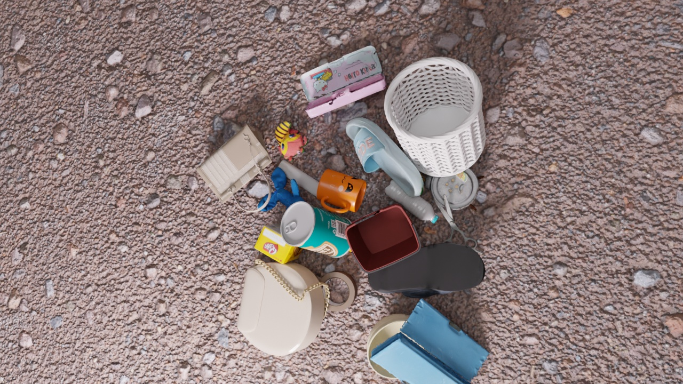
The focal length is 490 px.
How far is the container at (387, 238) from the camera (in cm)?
105.7
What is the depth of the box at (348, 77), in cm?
116.5
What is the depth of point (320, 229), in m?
1.06
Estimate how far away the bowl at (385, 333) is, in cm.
109.8
